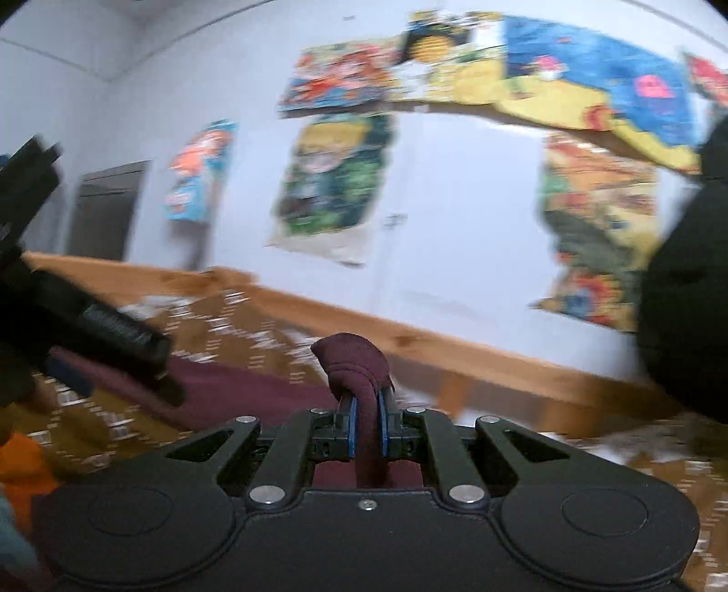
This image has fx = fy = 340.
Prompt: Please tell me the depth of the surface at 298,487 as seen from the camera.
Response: Roughly 2.3 inches.

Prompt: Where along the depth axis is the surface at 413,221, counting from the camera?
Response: Roughly 28.0 inches.

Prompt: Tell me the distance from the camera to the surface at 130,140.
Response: Roughly 52.5 inches.

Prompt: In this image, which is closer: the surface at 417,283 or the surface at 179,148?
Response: The surface at 417,283.

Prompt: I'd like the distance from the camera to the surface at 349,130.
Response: Roughly 30.6 inches.

